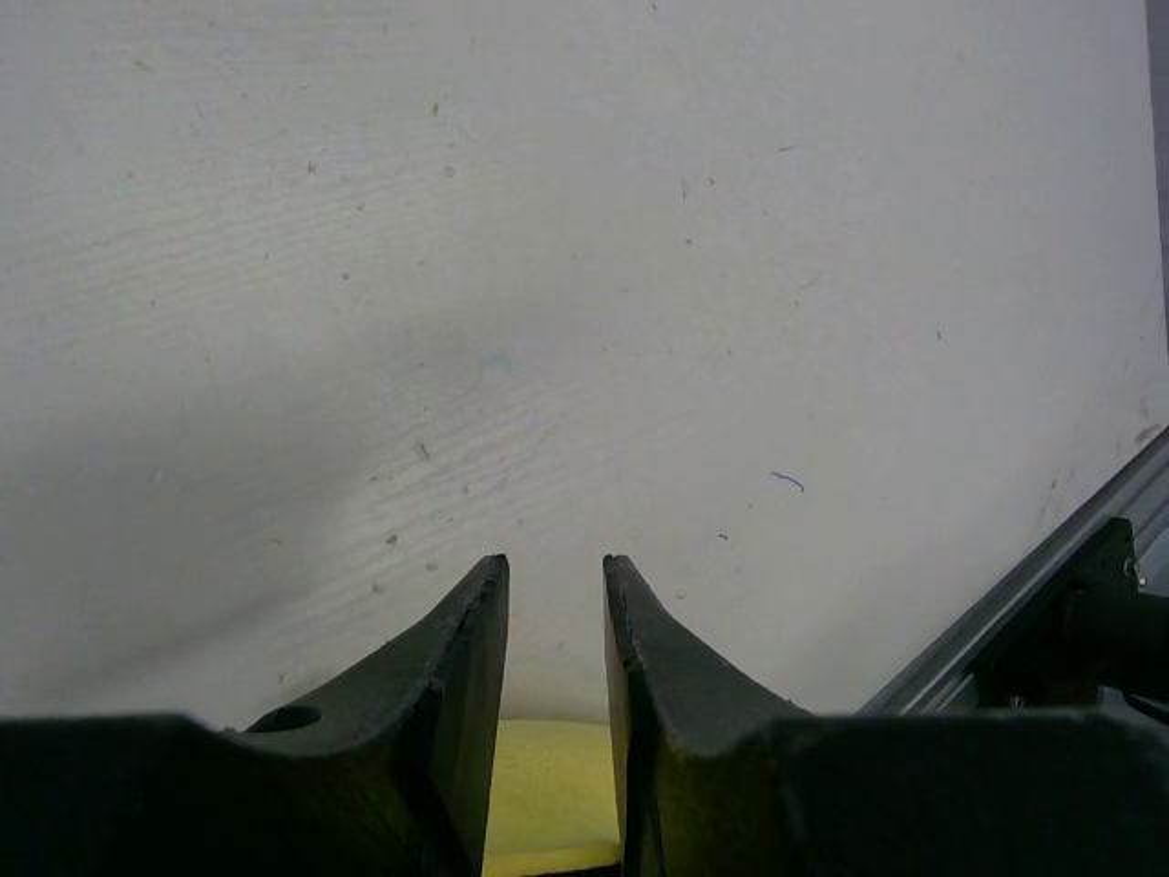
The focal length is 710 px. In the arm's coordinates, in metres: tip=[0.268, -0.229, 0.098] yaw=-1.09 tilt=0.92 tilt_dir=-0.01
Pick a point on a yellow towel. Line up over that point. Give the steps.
Yellow towel: pixel (554, 803)
Where the gripper would land: (416, 505)
Gap right in the image ≈ 0.039 m
Gap up in the image ≈ -0.099 m
Image right, in the arm's axes = (cos(yaw), sin(yaw)) = (cos(-1.09), sin(-1.09)) = (0.462, -0.887)
Image up, in the arm's axes = (-sin(yaw), cos(yaw)) = (0.887, 0.462)
Move = gap right × image right + gap up × image up = 0.039 × (0.462, -0.887) + (-0.099) × (0.887, 0.462) = (-0.070, -0.080) m
Target = tip + move = (0.268, -0.229) + (-0.070, -0.080) = (0.198, -0.309) m
Length of the move = √((-0.070)² + (-0.080)²) = 0.106 m
Lined up before the move (within 0.02 m)? 0.106 ≥ 0.02, so no
